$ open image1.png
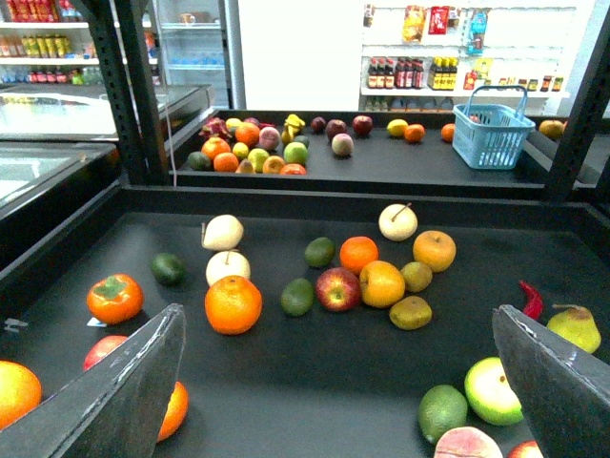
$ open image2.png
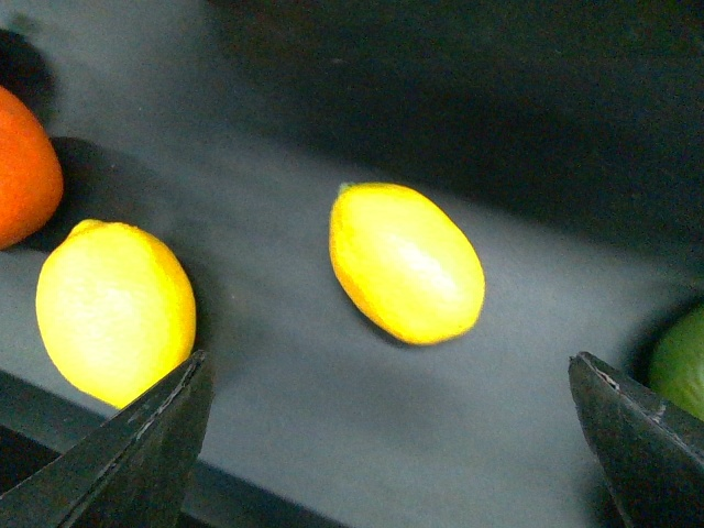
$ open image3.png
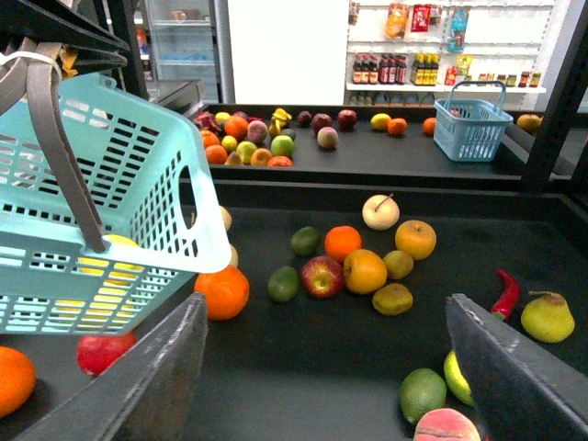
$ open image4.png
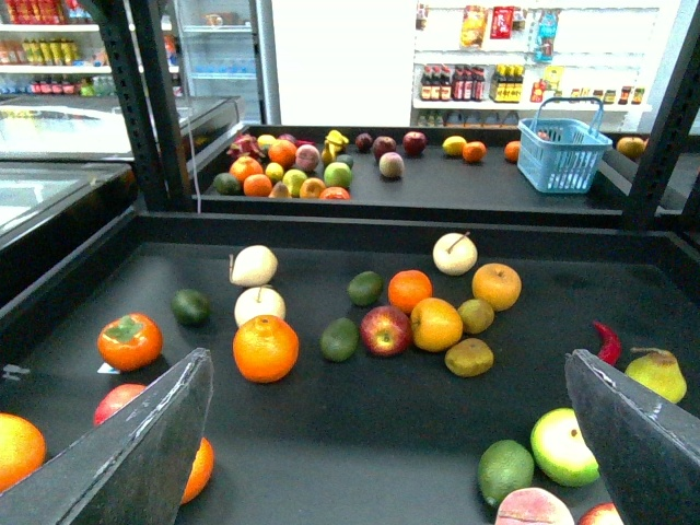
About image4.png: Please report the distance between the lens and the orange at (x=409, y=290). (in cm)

~78.9 centimetres

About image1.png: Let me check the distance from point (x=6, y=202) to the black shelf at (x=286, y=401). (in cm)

~71.0 centimetres

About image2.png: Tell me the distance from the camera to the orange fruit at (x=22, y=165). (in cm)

~22.1 centimetres

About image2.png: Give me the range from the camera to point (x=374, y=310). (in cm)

~19.9 centimetres

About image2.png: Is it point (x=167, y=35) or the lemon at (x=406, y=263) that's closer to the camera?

the lemon at (x=406, y=263)

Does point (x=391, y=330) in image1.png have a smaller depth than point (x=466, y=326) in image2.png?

no

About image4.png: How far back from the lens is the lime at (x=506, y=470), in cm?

~49.0 centimetres

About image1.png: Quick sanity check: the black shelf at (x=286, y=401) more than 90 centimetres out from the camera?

no

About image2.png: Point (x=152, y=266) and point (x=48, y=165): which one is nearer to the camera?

point (x=152, y=266)

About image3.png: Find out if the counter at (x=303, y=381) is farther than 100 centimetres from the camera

no

